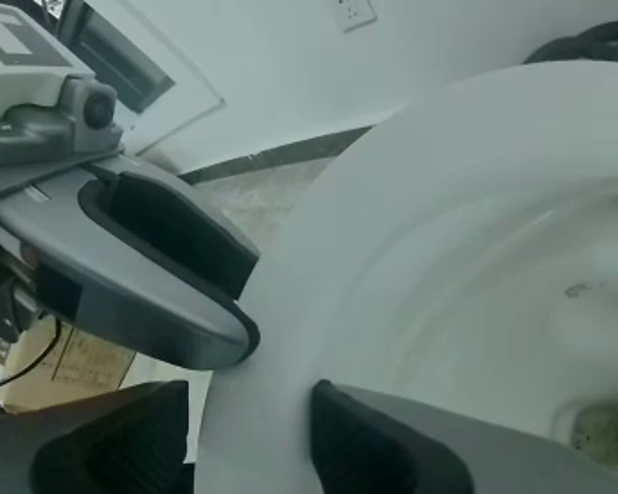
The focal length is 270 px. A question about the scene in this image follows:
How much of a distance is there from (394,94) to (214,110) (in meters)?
0.593

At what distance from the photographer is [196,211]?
0.125 meters

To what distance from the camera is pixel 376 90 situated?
0.654 meters

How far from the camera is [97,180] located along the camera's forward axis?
0.293ft

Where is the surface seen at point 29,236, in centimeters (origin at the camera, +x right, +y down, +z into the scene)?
(-7.6, -0.3, 5.1)

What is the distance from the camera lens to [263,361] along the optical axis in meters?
0.092

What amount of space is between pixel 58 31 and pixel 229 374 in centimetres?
178.4

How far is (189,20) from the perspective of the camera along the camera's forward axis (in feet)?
1.839

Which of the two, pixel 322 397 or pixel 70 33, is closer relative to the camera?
pixel 322 397

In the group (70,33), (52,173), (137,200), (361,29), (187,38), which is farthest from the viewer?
(70,33)

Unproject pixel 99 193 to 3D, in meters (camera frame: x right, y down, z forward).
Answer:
(-0.080, -0.022, 0.085)

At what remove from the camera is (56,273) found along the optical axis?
0.056 meters

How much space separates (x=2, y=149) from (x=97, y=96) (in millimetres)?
49

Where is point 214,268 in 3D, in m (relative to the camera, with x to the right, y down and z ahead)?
(-0.048, 0.011, 0.132)

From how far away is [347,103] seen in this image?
713 mm

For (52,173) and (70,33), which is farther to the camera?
(70,33)

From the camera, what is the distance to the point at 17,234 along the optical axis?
5.0cm

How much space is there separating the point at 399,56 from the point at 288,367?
0.700 meters

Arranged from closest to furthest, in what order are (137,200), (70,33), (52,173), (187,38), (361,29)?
(52,173) → (137,200) → (361,29) → (187,38) → (70,33)

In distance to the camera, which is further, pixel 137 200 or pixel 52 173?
pixel 137 200

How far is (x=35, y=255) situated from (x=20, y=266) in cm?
1.8

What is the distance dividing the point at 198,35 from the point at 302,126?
1.360 ft

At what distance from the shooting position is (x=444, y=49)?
507 mm
